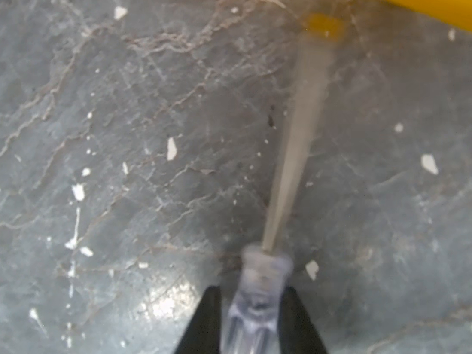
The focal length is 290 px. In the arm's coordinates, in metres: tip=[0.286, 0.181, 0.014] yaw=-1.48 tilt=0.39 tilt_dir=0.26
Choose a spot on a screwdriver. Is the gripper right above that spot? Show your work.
Screwdriver: pixel (280, 202)
Going straight down, the gripper lands at: (262, 299)
Gap right in the image ≈ 0.006 m
Gap up in the image ≈ 0.030 m
Image right, in the arm's axes = (cos(yaw), sin(yaw)) = (cos(-1.48), sin(-1.48)) = (0.091, -0.996)
Image up, in the arm's axes = (-sin(yaw), cos(yaw)) = (0.996, 0.091)
Move = gap right × image right + gap up × image up = 0.006 × (0.091, -0.996) + 0.030 × (0.996, 0.091) = (0.030, -0.003) m
Goal = tip + move = (0.286, 0.181) + (0.030, -0.003) = (0.316, 0.178) m
Length of the move = √(0.030² + (-0.003)²) = 0.030 m
Lined up (within 0.02 m)? 0.030 ≥ 0.02, so no
